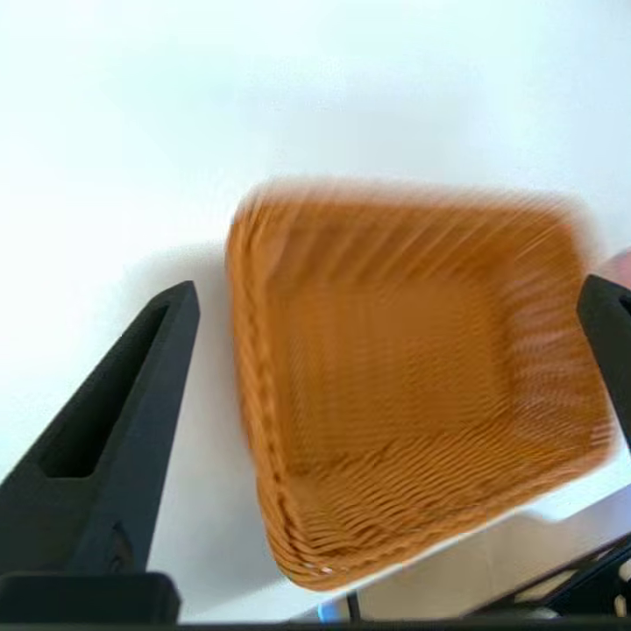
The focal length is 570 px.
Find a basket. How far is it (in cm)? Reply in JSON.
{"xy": [416, 368], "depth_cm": 42.1}
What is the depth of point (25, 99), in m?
0.300
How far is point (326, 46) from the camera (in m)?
0.426
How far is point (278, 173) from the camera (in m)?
0.386
